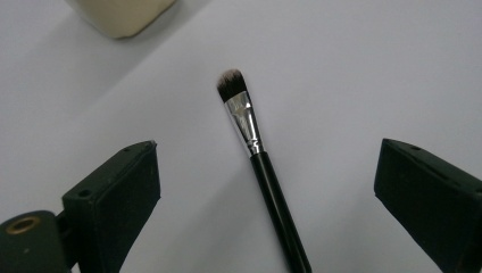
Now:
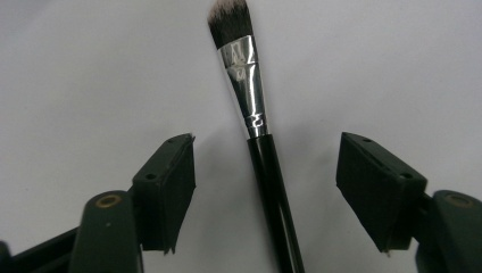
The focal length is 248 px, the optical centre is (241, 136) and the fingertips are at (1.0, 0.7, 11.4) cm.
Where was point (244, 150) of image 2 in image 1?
[248, 166]
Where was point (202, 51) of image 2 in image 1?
[213, 106]
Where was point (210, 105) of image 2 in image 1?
[221, 138]
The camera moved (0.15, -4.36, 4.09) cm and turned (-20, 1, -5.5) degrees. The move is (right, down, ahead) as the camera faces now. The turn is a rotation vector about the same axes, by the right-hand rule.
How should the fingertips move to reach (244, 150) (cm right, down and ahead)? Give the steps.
Same point in image 1: (248, 166)
Lens distortion: small
Without the rotation = (248, 166) rotated by (20, -1, 5.5) degrees = (245, 79)
Shift in y = 79 - 150 = -71 px
Pixels from centre = 79 - 136 = -57 px
Depth = (focal length * move down - pixels from centre * move ahead) / shift = (248 * (-4.36) - (-57) * 4.09) / (-71) = (-1081.28 - (-233.13)) / (-71) = -848.15 / (-71) = 11.9 cm
Right of the camera = (x - centre x) * depth / focal length = (244 - 241) * 11.9 / 248 = 0.1 cm
Down from the camera = (y - centre y) * depth / focal length = (150 - 136) * 11.9 / 248 = 0.7 cm
Offset = (right, down, depth) - fingertips = (0.1, 0.7, 11.9) - (1.0, 0.7, 11.4) = (-0.9, 0.0, 0.5) cm
If I closed now, would that point be between the fingertips? maybe
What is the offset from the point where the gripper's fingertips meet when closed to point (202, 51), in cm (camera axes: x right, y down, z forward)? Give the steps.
Same point in image 1: (213, 106)
Lens distortion: small
Without the rotation = (213, 106) rotated by (20, -1, 5.5) degrees = (213, 7)
Shift in y = 7 - 51 = -44 px
Pixels from centre = 7 - 136 = -129 px
Depth = (focal length * move down - pixels from centre * move ahead) / shift = (248 * (-4.36) - (-129) * 4.09) / (-44) = (-1081.28 - (-527.61)) / (-44) = -553.67 / (-44) = 12.6 cm
Right of the camera = (x - centre x) * depth / focal length = (202 - 241) * 12.6 / 248 = -2.0 cm
Down from the camera = (y - centre y) * depth / focal length = (51 - 136) * 12.6 / 248 = -4.3 cm
Offset = (right, down, depth) - fingertips = (-2.0, -4.3, 12.6) - (1.0, 0.7, 11.4) = (-3.0, -5.0, 1.2) cm
If I closed now, would that point be between the fingertips? no
